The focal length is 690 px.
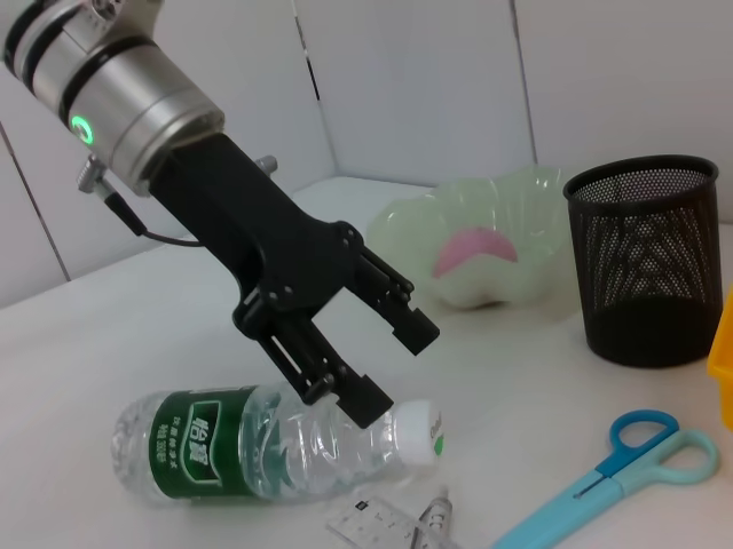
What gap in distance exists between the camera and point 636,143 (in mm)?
606

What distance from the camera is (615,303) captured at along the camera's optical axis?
0.399 meters

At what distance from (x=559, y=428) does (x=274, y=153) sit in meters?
0.717

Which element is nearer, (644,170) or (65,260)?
(644,170)

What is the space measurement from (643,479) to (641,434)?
0.037 metres

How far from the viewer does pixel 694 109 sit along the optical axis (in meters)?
0.549

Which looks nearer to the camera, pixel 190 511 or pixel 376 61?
pixel 190 511

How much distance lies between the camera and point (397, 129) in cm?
88.0

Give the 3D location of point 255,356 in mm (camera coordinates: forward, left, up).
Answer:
(545, 93, -63)

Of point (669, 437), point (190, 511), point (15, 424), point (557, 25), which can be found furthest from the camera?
point (557, 25)

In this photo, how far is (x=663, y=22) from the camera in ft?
1.772

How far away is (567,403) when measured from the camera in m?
0.393

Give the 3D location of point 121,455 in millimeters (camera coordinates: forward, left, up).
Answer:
(390, 140, -100)

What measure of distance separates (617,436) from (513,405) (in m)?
0.068

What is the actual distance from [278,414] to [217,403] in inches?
1.49

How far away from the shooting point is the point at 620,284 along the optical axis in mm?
391

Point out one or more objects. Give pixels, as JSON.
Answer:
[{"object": "fruit plate", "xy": [481, 219]}]

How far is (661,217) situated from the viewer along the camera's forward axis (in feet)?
1.201
